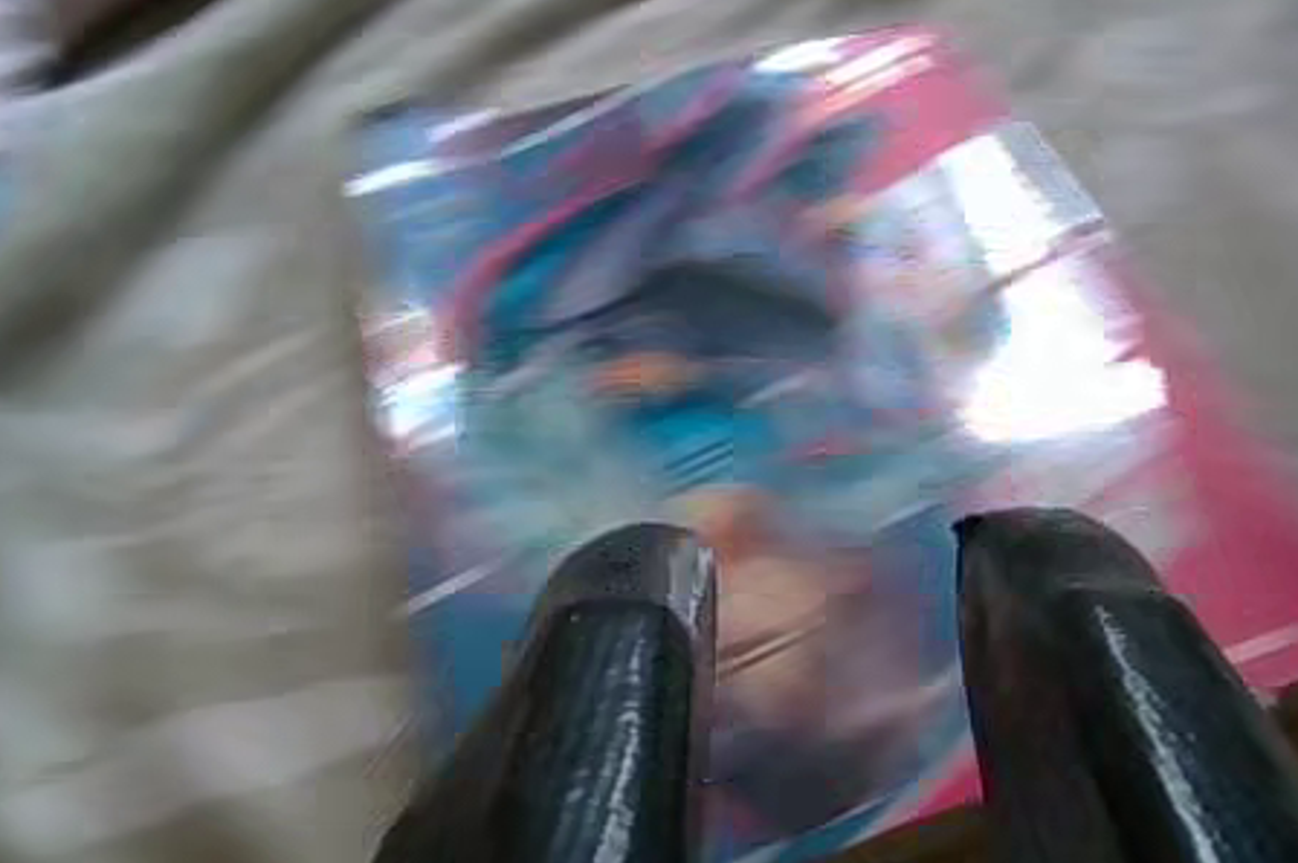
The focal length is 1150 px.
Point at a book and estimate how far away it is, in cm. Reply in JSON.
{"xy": [789, 302], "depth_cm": 24.5}
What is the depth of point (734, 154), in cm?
27.5
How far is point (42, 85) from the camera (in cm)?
30.5
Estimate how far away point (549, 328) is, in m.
0.242
